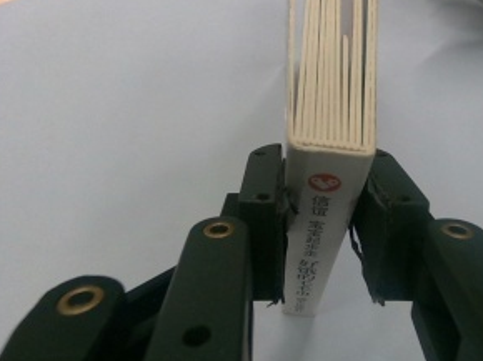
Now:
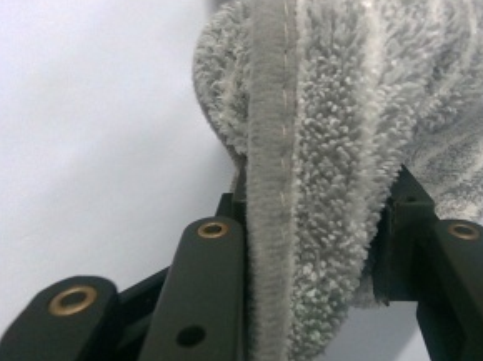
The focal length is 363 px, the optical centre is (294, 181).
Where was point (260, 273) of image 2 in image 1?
moved
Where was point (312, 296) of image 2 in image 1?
moved
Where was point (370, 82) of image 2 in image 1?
out of view
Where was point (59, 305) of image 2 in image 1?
on the gripper
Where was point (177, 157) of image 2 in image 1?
hidden
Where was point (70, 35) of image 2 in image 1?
[58, 197]
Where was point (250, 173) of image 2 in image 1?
moved
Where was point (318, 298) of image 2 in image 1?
moved
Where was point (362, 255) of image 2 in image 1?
moved
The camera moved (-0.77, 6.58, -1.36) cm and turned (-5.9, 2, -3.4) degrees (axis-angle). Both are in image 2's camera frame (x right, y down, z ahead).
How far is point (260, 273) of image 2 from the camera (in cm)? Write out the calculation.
Match in image 1: it moved, so can't triangulate
Estimated depth ≈ 7.8 cm
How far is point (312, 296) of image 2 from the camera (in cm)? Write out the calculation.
Match in image 1: it moved, so can't triangulate
Estimated depth ≈ 7.8 cm
